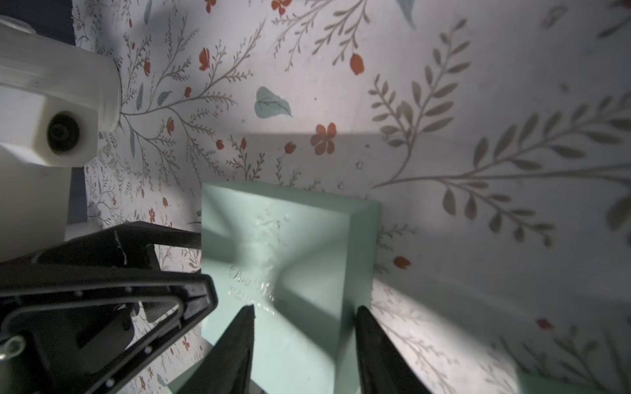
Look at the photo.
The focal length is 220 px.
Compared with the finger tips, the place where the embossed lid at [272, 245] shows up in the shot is higher.
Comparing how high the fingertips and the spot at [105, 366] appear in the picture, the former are higher.
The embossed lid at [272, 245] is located 3 centimetres from the end effector's fingertips.
